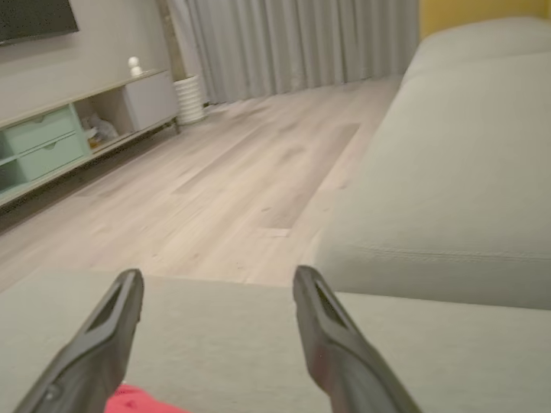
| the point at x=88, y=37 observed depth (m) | 2.59 |
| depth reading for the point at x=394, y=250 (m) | 0.47 |
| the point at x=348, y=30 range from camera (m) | 3.31 |
